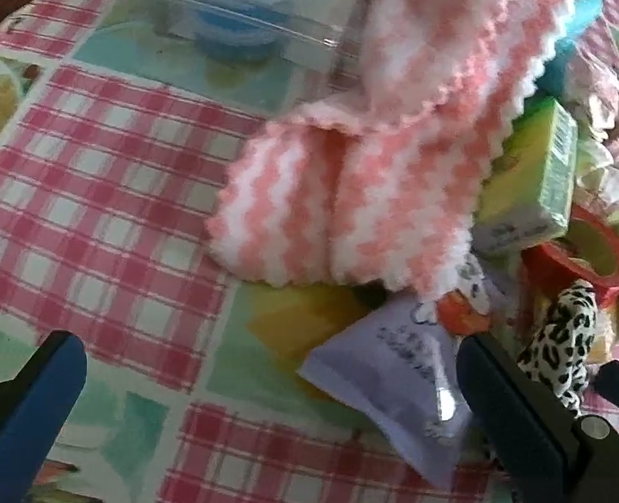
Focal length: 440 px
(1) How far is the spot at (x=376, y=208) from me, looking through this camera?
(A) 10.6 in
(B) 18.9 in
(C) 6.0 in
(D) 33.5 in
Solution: C
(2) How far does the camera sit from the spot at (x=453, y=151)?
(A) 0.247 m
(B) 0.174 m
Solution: B
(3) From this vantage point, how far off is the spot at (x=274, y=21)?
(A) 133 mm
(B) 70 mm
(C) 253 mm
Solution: A
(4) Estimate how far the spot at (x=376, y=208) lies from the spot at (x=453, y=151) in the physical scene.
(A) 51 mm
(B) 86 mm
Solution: A
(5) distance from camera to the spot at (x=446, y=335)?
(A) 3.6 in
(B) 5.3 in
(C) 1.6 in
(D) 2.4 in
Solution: B
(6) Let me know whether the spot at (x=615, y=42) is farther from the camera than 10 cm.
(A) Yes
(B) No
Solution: A
